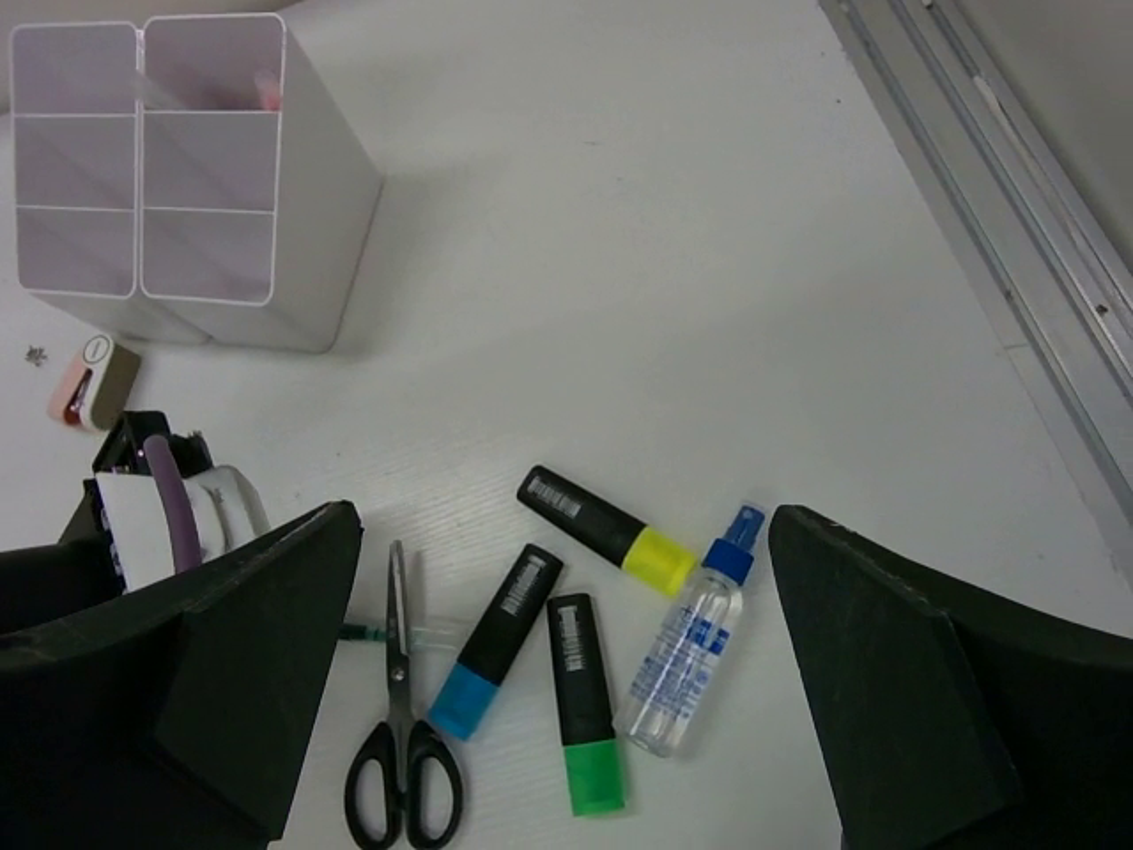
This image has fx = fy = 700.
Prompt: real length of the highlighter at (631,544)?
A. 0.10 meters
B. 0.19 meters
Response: A. 0.10 meters

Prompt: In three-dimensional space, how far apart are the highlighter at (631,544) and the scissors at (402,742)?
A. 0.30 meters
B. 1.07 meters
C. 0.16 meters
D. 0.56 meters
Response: C. 0.16 meters

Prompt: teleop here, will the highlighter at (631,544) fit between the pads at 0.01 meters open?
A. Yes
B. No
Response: B. No

